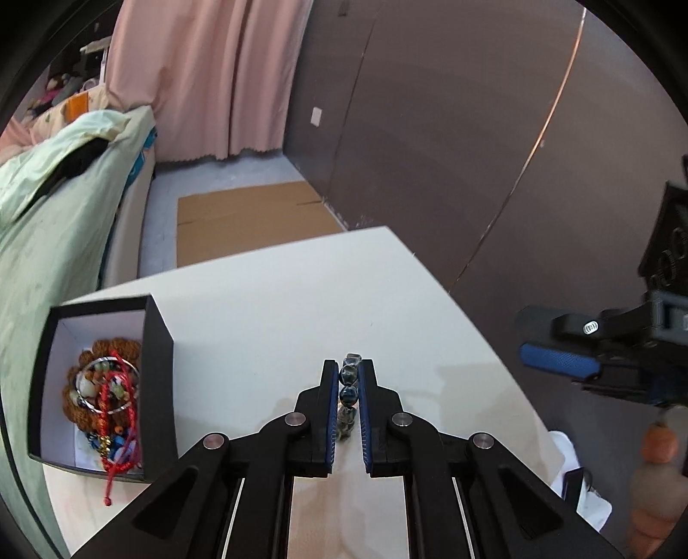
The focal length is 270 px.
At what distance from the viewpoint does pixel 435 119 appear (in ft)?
1.868

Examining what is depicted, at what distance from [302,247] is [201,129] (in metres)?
1.409

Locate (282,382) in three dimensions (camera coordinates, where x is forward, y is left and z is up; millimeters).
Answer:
(187, 47, -62)

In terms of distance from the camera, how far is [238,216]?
1.013m

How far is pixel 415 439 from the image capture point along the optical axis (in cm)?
6.7

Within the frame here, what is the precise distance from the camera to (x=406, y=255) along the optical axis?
31.1 cm

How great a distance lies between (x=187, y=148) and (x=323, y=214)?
3.075 feet

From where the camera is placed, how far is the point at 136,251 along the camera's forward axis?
0.624m

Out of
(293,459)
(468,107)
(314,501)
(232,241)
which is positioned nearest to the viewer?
(293,459)

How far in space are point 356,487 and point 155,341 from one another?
165mm

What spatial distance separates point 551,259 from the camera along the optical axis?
42.8 cm

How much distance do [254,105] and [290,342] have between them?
1515 mm

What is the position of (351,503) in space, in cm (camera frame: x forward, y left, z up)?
(13.7, -0.3, -13.6)

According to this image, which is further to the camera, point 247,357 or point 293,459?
point 247,357

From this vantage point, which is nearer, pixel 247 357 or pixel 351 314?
pixel 247 357

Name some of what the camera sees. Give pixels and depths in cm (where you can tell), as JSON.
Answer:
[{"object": "dark bead bracelet", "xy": [348, 391]}, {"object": "black box", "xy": [103, 386]}, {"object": "white table", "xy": [267, 293], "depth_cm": 23.6}, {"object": "brown beaded bracelet", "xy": [81, 399]}, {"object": "red cord bracelet", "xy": [118, 412]}]

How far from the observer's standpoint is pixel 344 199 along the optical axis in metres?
1.054

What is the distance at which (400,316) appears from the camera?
9.86 inches
